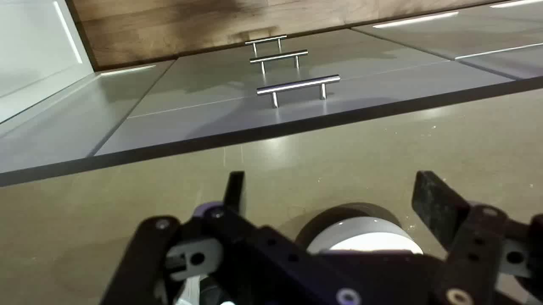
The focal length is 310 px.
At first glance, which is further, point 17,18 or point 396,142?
point 17,18

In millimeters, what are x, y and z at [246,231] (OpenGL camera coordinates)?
(-8, -25, -99)

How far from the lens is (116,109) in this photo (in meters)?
0.591

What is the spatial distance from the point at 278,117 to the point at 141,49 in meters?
0.990

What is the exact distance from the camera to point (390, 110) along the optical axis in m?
0.397

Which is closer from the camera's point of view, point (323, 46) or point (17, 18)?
point (17, 18)

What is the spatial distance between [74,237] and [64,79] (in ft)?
1.908

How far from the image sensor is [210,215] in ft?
0.370

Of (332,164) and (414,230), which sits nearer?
(332,164)

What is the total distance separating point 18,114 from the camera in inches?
24.70

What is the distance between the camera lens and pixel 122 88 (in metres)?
0.745

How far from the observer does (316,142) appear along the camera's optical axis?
0.387 m

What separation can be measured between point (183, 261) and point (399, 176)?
1.225ft

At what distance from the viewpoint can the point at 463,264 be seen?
8.0 centimetres

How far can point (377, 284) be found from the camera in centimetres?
8.4

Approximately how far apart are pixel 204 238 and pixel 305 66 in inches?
24.31

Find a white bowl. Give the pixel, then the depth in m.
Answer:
[369, 233], 0.374 m

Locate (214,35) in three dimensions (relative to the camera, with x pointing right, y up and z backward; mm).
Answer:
(-225, 462, -1213)
